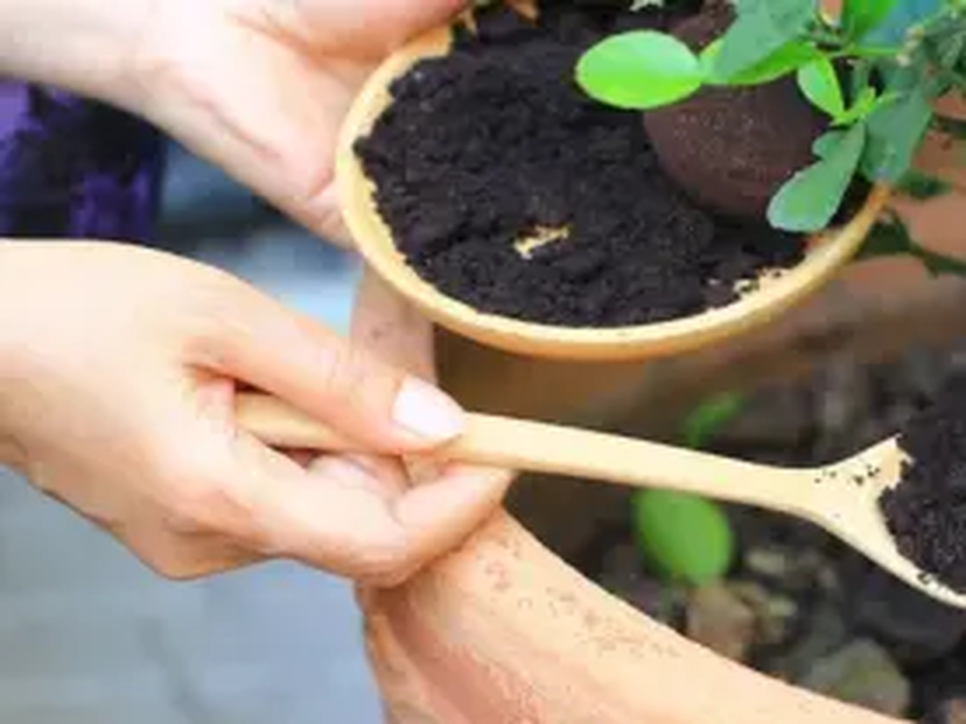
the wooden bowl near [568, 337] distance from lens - 28 inches
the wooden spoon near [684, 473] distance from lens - 27 inches
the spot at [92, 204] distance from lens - 34 inches
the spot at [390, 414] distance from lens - 27 inches
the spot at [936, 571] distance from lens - 28 inches
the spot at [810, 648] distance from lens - 33 inches
